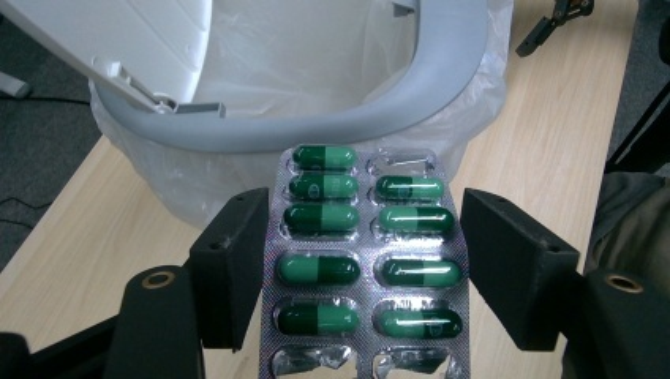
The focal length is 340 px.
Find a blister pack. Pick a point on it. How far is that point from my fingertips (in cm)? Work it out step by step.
Where the fingertips would meet: pixel (364, 212), depth ≈ 11.4 cm
Blister pack: pixel (364, 316), depth ≈ 7.7 cm
Forward = object depth − fingertip depth = 7.7 − 11.4 = -3.7 cm
Right of the fingertips ≈ -0.3 cm
Down from the fingertips ≈ 2.1 cm
Straight-line distance = √(forward² + right² + down²) = √((-3.7)² + (-0.3)² + 2.1²) = 4.3 cm
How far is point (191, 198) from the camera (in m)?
0.198
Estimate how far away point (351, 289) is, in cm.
7.9
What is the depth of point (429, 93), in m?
0.156
